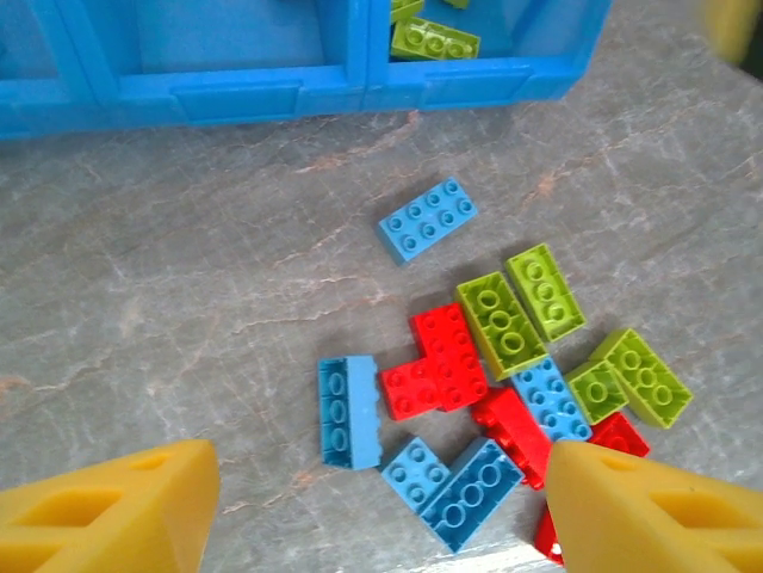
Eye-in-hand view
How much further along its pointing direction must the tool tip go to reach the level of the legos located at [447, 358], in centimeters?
About 18.0 cm.
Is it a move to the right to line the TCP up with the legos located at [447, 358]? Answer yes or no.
Yes.
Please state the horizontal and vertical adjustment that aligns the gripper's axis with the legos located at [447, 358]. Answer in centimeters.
Right 4.2 cm / down 9.8 cm.
